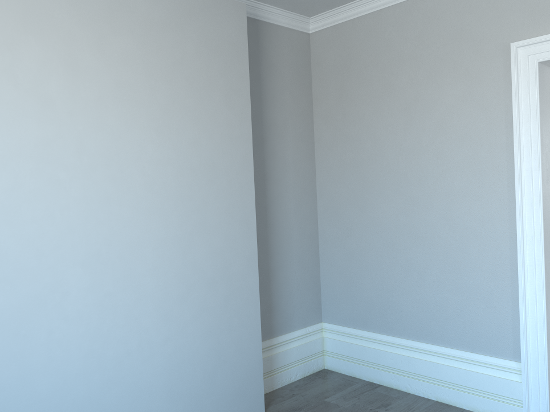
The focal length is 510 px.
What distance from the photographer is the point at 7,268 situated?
2.18m

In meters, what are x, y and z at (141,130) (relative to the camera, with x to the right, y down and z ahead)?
(-0.70, -0.40, 2.63)

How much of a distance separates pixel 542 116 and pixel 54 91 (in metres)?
2.58

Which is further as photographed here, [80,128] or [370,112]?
[370,112]

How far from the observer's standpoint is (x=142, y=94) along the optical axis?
2638 mm

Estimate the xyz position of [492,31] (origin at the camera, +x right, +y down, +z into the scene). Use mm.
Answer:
(1281, -1031, 2985)

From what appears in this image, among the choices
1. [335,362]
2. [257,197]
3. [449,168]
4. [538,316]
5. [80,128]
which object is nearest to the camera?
[80,128]

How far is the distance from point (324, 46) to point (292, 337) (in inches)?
87.8

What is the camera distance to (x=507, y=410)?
118 inches

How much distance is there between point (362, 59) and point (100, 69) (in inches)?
76.2

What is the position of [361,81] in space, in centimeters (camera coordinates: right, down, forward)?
(63, -90, 366)

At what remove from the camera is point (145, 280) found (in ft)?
8.66

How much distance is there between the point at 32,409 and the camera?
7.35ft

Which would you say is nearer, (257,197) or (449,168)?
(449,168)

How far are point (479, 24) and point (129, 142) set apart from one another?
216 cm

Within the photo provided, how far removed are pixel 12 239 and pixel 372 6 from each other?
2.74 meters

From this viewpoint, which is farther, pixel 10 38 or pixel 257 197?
pixel 257 197

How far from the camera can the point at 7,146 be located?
218cm

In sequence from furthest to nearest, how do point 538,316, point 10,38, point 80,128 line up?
1. point 538,316
2. point 80,128
3. point 10,38

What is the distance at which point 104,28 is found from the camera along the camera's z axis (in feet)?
8.18

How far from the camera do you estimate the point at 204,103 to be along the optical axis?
2.92m

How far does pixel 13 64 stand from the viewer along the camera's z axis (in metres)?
2.20

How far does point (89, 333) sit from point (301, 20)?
2705 millimetres
